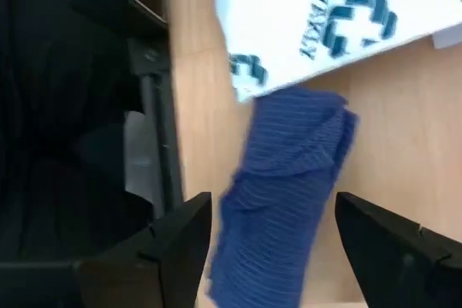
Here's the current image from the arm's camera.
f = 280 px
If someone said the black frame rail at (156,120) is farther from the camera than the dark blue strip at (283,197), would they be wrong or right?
Right.
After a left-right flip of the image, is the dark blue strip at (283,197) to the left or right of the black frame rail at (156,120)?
Left.
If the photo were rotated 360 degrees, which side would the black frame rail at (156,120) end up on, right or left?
Left.
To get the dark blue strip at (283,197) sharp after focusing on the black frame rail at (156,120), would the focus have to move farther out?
No.
